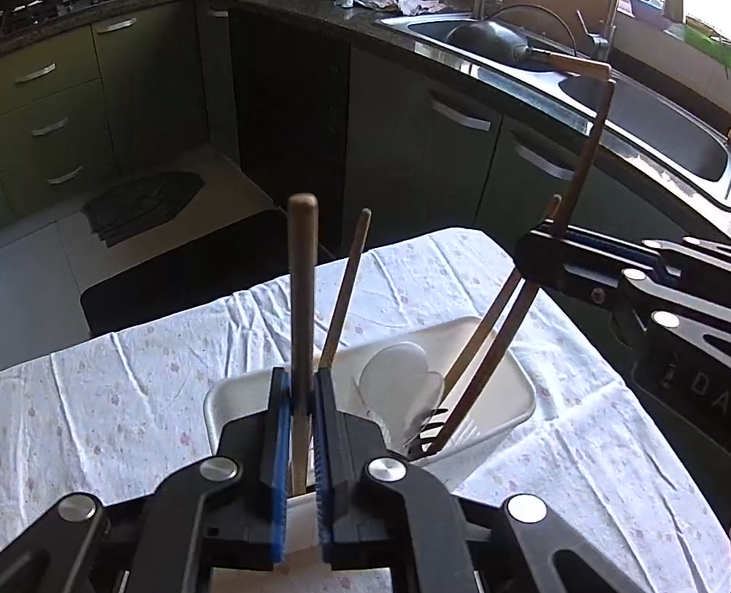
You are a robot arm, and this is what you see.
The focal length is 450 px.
which is nearer, the surface at column 488, row 54 or the surface at column 16, row 508
the surface at column 16, row 508

Distance from camera to the holder near column 507, row 379: does it exceed 450mm?
no

Taking the surface at column 397, row 349 as the closer one, how much farther is the table near column 98, row 416?
108mm

